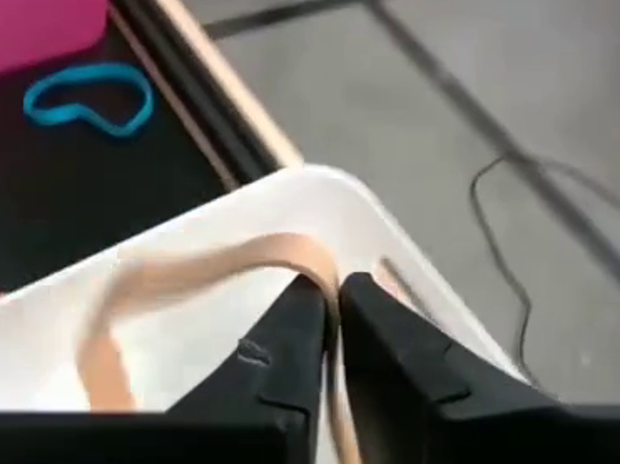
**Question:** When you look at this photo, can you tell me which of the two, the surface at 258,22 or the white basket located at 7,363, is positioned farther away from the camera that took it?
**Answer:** The surface at 258,22 is the more distant one.

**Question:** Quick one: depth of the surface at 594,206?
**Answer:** It's 153 centimeters away.

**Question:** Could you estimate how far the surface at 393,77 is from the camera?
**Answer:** The camera is 163 centimeters from the surface at 393,77.

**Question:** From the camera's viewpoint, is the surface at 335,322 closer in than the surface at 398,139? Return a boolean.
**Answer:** True

